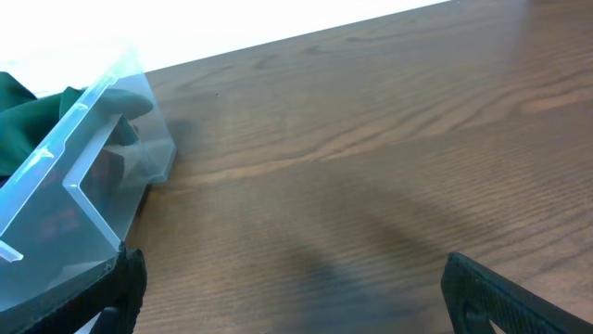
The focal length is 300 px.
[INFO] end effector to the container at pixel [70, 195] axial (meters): 0.106
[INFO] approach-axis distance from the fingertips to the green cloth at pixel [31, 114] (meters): 0.166
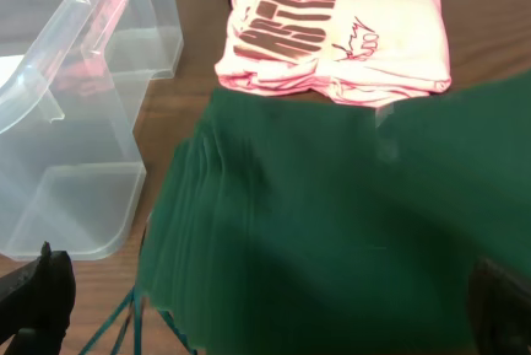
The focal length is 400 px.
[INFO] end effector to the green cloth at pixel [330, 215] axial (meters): 0.106
